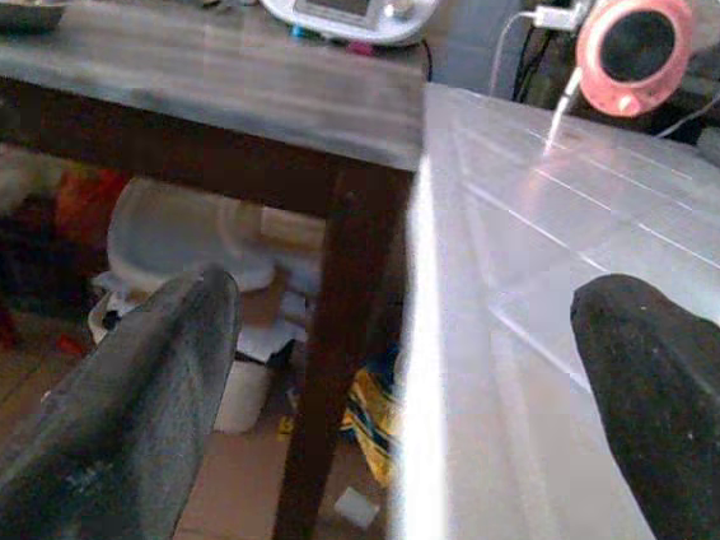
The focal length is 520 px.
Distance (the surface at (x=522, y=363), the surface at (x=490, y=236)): 0.117 m
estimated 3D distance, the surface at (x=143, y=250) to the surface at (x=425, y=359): 0.817 m
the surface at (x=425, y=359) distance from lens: 0.219 m
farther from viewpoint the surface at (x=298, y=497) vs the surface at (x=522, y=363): The surface at (x=298, y=497)
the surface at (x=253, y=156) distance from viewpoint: 0.450 m
